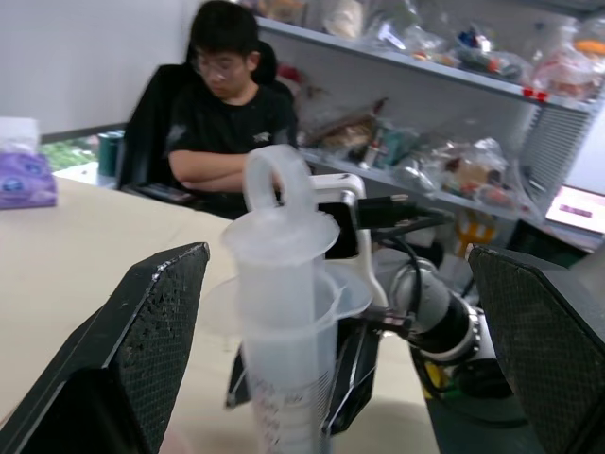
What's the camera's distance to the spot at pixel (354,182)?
8.4 in

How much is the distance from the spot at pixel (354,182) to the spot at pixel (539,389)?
6.0 in

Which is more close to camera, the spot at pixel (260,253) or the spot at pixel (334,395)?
The spot at pixel (260,253)

